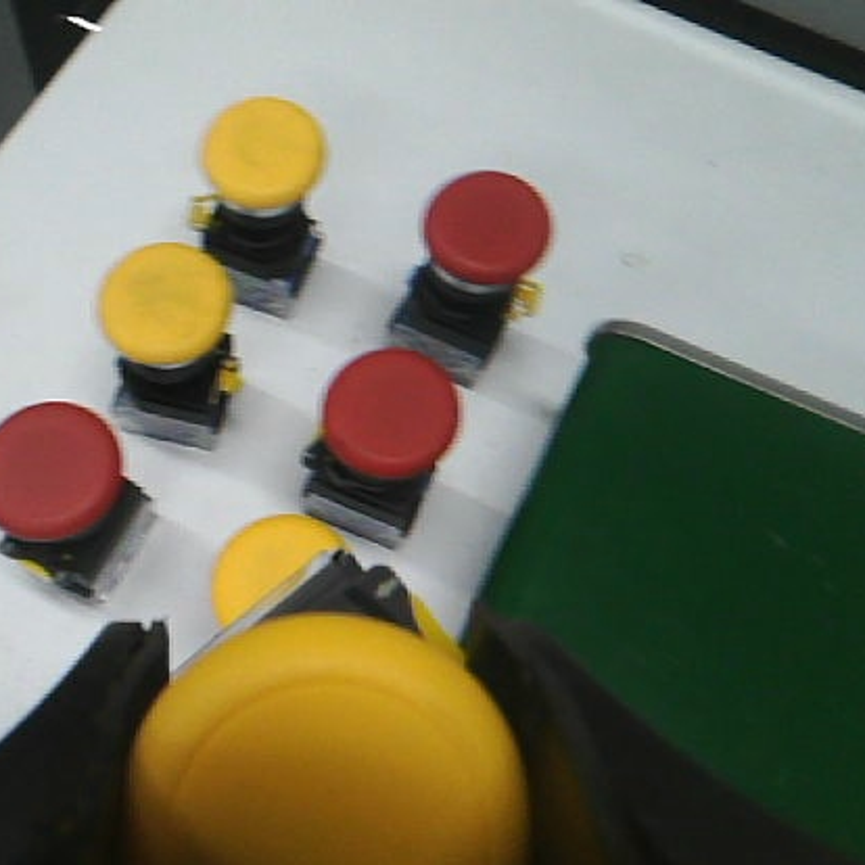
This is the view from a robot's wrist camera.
Suppose a tracker confused the two and placed the red button located at column 49, row 469 at the yellow button located at column 266, row 145's location. In the image, is its error toward the right or left? Format: JSON Answer: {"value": "right"}
Looking at this photo, which side of the yellow button located at column 266, row 145 holds the red button located at column 49, row 469, right or left? Format: JSON Answer: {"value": "left"}
If y grows downward from the top of the photo, does the yellow button located at column 266, row 145 have a smaller y than the red button located at column 49, row 469? Format: JSON Answer: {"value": "yes"}
